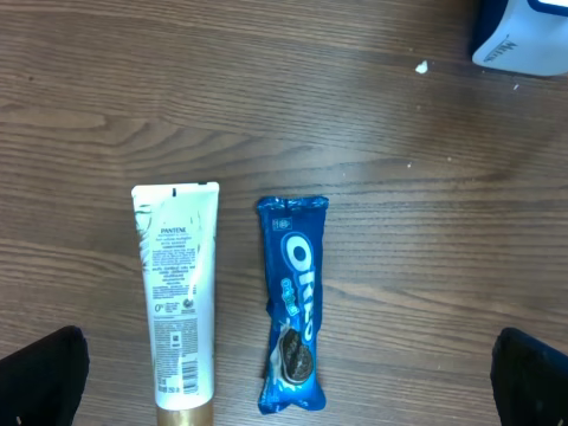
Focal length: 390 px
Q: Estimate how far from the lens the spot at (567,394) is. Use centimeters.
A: about 7 centimeters
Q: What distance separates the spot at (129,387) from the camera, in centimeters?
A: about 36 centimeters
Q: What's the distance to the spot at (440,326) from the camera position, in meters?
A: about 0.36 meters
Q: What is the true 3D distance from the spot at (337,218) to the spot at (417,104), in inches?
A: about 5 inches
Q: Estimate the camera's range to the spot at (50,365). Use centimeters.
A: about 8 centimeters
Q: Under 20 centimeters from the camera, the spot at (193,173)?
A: no
